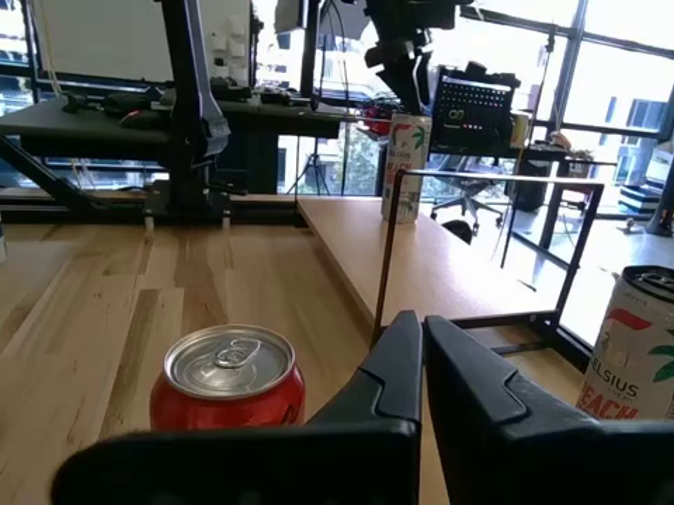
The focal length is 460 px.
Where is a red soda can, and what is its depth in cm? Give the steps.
Position in the image: (229, 379)
Edges: (157, 379), (300, 373)
Size in the image = √((300 − 157)² + (379 − 373)²) = 143 px
Real size ≈ 5.7 cm
Distance from the camera = focal length × real size ÷ size in the image = 460 × 5.7 ÷ 143 = 18.3 cm
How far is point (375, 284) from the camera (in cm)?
47.1
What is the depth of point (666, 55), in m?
4.23
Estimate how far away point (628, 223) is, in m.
4.41
